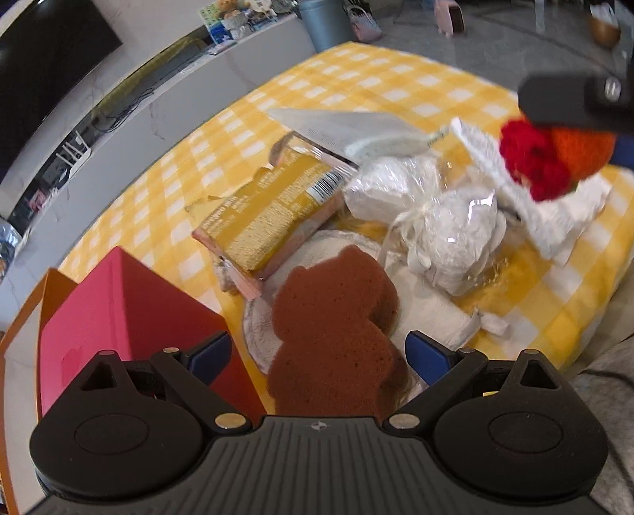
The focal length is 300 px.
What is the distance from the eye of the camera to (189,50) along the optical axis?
1.250 metres

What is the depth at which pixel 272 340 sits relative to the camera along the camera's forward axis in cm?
20.3

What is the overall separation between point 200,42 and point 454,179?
5.826 feet

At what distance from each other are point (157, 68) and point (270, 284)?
176.9cm

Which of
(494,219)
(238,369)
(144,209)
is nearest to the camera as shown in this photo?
(494,219)

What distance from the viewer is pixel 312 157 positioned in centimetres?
22.1

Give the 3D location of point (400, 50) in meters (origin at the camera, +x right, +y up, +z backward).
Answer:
(0.423, 1.109, -1.194)

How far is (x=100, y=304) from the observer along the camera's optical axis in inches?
4.96

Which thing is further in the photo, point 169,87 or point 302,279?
point 169,87

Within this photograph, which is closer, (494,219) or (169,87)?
(494,219)

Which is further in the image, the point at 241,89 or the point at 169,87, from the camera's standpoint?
the point at 241,89

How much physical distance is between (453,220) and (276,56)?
163.7cm

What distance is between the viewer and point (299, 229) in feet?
0.660

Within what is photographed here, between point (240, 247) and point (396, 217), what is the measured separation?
10.5cm

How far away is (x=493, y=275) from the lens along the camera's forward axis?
7.16 inches

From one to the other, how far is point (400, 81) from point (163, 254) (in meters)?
0.365

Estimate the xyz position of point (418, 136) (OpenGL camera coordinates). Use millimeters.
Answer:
(74, 95, -196)

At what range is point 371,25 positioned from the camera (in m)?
1.275

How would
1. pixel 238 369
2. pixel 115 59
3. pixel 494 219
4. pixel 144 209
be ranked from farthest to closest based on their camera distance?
pixel 115 59 > pixel 144 209 > pixel 238 369 > pixel 494 219

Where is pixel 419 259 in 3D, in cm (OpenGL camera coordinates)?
(5.8, 0.3, -16.5)

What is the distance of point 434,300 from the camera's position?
18.0 cm

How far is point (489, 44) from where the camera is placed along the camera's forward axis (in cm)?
104.9
